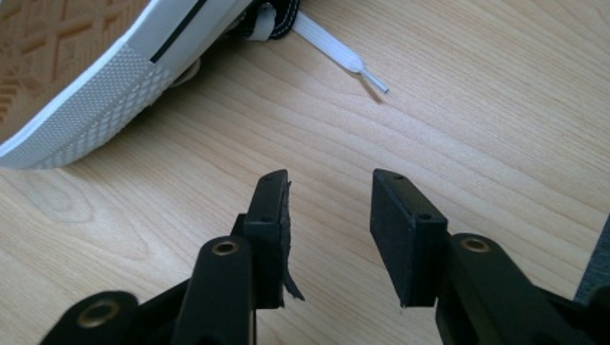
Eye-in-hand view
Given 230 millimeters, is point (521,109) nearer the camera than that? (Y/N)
Y.
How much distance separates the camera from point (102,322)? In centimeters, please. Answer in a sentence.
Relative to the camera, point (102,322) sits at a depth of 5.2 centimeters.
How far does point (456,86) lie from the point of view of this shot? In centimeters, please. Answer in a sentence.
Seen from the camera, point (456,86) lies at a depth of 16.7 centimeters.
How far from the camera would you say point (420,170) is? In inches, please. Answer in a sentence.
Along the camera's viewing axis, point (420,170) is 6.2 inches out.
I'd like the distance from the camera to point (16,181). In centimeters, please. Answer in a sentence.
The distance from the camera to point (16,181) is 16.6 centimeters.
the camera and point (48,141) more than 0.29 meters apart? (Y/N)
N.
